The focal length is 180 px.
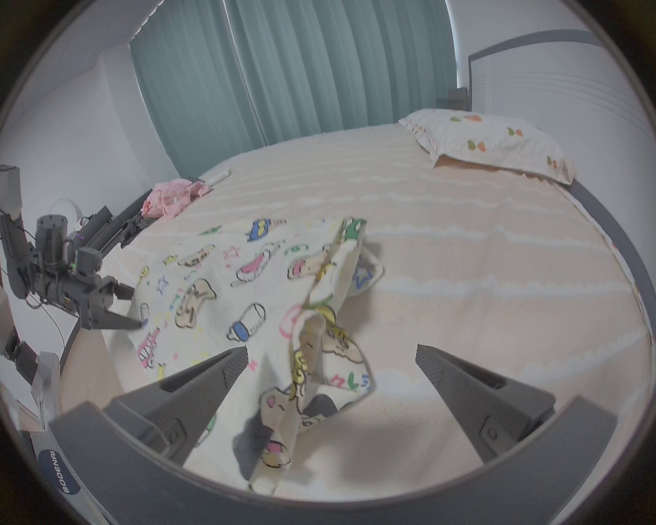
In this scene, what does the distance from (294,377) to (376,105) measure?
162.5cm

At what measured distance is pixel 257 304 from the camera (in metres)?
0.124

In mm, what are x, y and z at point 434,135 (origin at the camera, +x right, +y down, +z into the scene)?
(242, -291, 311)

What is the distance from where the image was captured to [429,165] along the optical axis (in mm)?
311

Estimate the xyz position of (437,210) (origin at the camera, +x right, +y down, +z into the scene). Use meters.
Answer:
(0.144, -0.069, 0.205)

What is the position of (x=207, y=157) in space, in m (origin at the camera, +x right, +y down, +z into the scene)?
(-1.436, -1.257, 1.670)

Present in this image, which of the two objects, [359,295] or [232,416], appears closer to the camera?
[232,416]

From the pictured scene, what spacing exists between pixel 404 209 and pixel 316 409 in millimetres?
234

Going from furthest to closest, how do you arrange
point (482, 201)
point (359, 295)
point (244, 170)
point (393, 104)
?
point (393, 104) > point (244, 170) > point (482, 201) > point (359, 295)

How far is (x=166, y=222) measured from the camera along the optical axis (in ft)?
1.626

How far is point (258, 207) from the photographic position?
32.7 cm

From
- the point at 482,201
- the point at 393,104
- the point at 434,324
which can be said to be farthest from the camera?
the point at 393,104

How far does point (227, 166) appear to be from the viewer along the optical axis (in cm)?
101.1

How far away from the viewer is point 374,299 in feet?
0.470

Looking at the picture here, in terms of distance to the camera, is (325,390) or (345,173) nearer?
(325,390)

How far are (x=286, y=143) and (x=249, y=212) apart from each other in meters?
1.043

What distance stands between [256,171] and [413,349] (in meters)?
0.707

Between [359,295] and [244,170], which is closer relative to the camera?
[359,295]

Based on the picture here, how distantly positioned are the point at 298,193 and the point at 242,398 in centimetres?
32.4

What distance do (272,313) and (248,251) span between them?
0.109m

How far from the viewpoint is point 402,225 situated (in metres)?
0.198

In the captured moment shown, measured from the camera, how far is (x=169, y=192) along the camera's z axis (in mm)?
493

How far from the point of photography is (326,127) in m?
1.247
